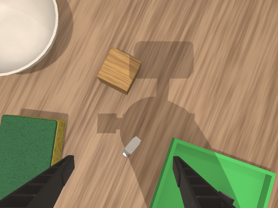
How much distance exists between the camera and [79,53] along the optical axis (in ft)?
0.917

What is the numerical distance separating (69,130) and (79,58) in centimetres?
10.4

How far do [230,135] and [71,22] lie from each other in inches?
11.37

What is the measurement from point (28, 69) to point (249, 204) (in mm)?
370

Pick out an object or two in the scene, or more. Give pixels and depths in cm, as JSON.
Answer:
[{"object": "sponge", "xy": [27, 149], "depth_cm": 22.7}, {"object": "block", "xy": [119, 70], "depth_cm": 23.8}, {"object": "bowl", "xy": [26, 33], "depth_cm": 27.3}, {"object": "plug", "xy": [131, 146], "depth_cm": 26.8}]

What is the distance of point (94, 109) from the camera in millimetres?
274

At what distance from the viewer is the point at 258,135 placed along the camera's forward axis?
0.941ft

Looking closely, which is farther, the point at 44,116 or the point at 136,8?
the point at 136,8

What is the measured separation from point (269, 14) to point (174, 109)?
21.7 centimetres

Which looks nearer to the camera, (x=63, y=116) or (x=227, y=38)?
(x=63, y=116)

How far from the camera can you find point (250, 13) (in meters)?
0.302

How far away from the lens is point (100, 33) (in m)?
0.284

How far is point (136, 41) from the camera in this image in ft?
0.939

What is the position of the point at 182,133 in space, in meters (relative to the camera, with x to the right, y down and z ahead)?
(0.063, 0.043, 0.280)

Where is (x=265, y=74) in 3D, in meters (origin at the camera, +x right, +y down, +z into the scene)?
(0.194, -0.045, 0.295)

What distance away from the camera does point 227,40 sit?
0.296m

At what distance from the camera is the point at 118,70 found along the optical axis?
23.8 centimetres
